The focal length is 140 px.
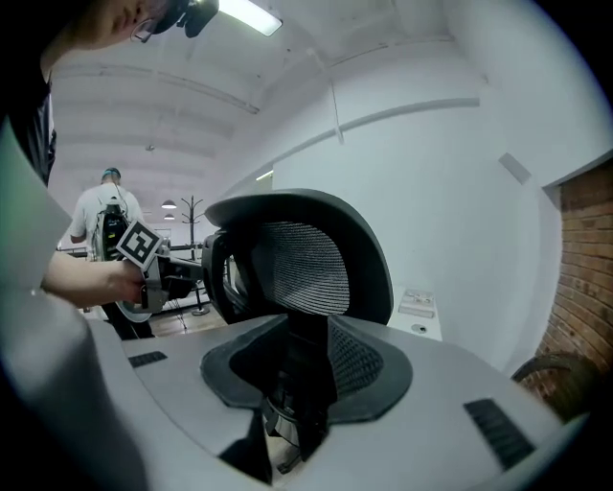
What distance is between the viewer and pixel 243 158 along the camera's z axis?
2.30 m

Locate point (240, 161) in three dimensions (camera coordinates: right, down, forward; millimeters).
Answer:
(-1268, -1567, 2381)

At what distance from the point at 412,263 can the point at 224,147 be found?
4.41m

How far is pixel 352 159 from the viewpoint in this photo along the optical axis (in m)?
1.13

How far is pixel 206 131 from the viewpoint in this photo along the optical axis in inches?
90.70

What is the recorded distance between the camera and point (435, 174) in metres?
0.74

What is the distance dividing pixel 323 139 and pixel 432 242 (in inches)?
53.50

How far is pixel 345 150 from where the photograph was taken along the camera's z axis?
1.16 metres

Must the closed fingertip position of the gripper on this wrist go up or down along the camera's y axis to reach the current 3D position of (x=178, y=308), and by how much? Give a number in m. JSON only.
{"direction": "down", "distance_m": 0.980}

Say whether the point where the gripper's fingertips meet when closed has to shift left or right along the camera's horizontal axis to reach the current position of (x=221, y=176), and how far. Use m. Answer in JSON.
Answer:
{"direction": "left", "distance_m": 2.102}

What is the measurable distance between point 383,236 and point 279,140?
1763mm

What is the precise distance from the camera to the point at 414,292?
28.64 inches

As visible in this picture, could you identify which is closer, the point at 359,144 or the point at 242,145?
the point at 359,144

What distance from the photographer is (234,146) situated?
8.507ft

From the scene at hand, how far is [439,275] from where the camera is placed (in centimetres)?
77.0

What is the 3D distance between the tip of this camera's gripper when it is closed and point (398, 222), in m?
1.09

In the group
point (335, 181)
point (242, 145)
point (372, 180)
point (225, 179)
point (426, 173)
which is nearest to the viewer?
point (426, 173)

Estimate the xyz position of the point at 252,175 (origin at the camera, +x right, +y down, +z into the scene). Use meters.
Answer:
(-0.916, -1.144, 2.173)

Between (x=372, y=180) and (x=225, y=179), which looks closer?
(x=372, y=180)

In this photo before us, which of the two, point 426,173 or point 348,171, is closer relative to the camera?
point 426,173

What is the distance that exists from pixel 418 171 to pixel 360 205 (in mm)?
510

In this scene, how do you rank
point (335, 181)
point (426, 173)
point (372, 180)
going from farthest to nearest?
point (335, 181) → point (372, 180) → point (426, 173)

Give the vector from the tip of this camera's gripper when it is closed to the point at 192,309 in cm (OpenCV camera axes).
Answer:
(-186.4, 101.1, 176.5)

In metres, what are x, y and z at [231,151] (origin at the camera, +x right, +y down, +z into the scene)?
(-1.702, -2.054, 2.679)

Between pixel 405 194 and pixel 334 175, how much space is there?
0.64m

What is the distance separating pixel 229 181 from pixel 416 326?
352.3 centimetres

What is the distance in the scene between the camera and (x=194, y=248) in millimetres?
1851
